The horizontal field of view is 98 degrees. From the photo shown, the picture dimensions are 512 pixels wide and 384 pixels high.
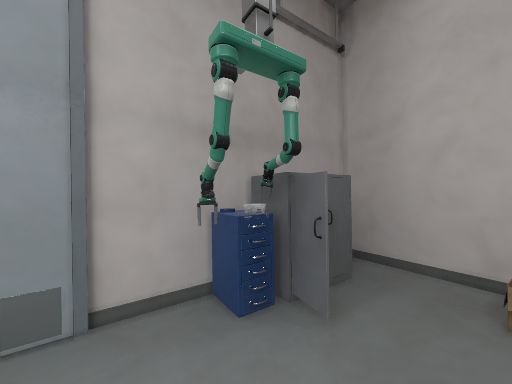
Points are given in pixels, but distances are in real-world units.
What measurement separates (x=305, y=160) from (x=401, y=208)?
3.359ft

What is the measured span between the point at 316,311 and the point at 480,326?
2.879 feet

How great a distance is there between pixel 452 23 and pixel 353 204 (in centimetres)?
175.2

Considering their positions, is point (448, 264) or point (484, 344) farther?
point (448, 264)

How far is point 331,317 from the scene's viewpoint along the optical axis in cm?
133.3

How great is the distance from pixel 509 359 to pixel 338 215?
1101mm

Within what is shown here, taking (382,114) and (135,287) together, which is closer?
(135,287)

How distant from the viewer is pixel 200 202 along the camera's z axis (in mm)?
1178

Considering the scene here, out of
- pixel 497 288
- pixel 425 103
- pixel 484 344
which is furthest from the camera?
pixel 425 103

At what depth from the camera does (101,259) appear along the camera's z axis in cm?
129.7

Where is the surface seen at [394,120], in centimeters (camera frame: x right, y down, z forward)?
(135.9, -70.1, 216.5)

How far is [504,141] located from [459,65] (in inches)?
27.35

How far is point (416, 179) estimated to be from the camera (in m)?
2.018

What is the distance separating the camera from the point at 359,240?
2.479 metres

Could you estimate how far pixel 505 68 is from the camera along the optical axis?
5.128 feet

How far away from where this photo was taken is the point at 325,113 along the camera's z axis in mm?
2465

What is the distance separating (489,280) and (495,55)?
1.646m

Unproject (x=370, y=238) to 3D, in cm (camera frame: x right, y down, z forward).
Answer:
(123.3, 50.1, 237.6)

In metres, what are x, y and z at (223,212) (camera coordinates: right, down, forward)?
(-0.235, 0.148, 1.598)

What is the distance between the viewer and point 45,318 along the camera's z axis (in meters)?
1.131

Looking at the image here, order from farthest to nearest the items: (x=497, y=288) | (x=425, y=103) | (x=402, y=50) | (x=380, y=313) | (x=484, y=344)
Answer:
(x=402, y=50) → (x=425, y=103) → (x=497, y=288) → (x=380, y=313) → (x=484, y=344)

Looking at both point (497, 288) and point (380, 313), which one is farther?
point (497, 288)

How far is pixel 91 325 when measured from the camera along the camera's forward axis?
1.257 meters
